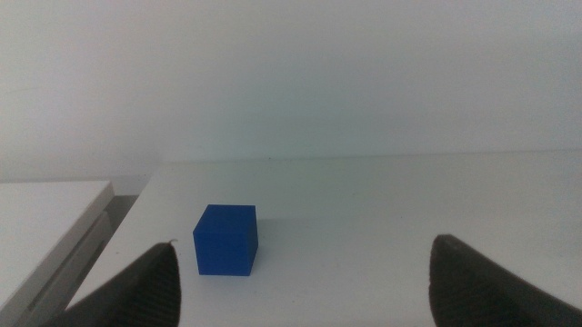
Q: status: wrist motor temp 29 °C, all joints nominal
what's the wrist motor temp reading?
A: The wrist motor temperature is 29 °C.
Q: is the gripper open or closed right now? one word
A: Open
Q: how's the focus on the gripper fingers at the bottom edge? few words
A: Blurry, out of focus
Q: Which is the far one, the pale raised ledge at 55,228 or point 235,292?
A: the pale raised ledge at 55,228
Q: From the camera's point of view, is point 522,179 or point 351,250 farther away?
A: point 522,179
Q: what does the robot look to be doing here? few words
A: Probably approaching a blue block to grasp it
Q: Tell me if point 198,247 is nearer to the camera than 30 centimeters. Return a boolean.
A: false
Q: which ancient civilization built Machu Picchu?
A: Machu Picchu was built by the Inca.
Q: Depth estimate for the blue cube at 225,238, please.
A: 38 centimeters
